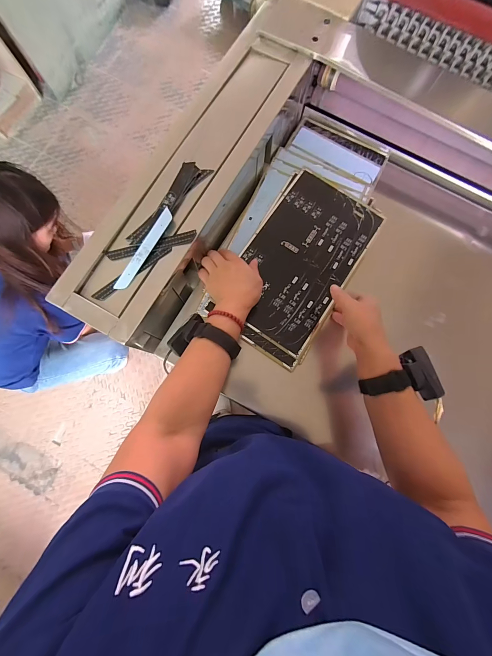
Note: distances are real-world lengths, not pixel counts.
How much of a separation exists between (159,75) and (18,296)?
1.817 m

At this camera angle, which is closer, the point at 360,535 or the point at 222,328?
the point at 360,535

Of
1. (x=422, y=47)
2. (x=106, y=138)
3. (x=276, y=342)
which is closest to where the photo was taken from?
(x=276, y=342)

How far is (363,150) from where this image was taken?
595 mm

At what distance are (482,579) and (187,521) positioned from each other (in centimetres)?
21.3

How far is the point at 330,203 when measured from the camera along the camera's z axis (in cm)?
55.7

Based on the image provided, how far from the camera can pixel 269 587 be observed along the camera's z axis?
6.77 inches

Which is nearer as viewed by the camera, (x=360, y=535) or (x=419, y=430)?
(x=360, y=535)

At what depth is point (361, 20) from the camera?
0.609 m

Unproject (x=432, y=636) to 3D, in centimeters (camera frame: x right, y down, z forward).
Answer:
(10.4, 17.2, 15.5)

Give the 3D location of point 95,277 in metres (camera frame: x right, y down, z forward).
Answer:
(-0.234, -0.079, 0.432)

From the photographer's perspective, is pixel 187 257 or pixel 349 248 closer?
pixel 187 257

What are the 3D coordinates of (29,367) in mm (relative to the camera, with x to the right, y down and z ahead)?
(-783, 142, 1008)

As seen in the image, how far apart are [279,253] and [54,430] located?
139.3cm

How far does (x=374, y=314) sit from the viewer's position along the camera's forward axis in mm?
400

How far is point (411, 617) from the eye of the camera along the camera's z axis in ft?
0.530

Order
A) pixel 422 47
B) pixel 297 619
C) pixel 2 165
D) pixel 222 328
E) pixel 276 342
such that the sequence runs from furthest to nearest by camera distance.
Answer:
pixel 2 165 > pixel 422 47 > pixel 276 342 > pixel 222 328 > pixel 297 619

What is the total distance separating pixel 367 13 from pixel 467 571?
96.3cm

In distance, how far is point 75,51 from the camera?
1.628 m

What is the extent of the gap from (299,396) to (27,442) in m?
1.288

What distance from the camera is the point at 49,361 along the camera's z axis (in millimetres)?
1046

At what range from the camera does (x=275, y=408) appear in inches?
45.08

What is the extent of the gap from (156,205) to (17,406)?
1426 millimetres
